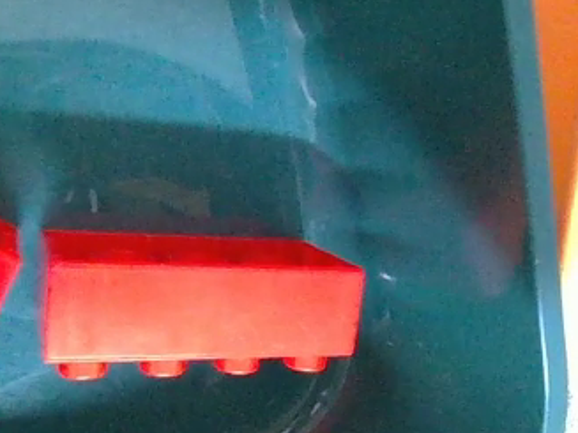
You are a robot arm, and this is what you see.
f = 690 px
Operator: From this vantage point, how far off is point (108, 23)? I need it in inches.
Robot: Roughly 5.8 in
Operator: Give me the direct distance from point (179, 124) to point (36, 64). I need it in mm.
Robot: Roughly 33 mm
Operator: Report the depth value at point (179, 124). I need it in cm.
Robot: Roughly 15.6 cm
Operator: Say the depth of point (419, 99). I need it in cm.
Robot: Roughly 13.3 cm
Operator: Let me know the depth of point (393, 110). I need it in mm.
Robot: Roughly 141 mm
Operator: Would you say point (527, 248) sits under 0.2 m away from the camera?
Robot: Yes
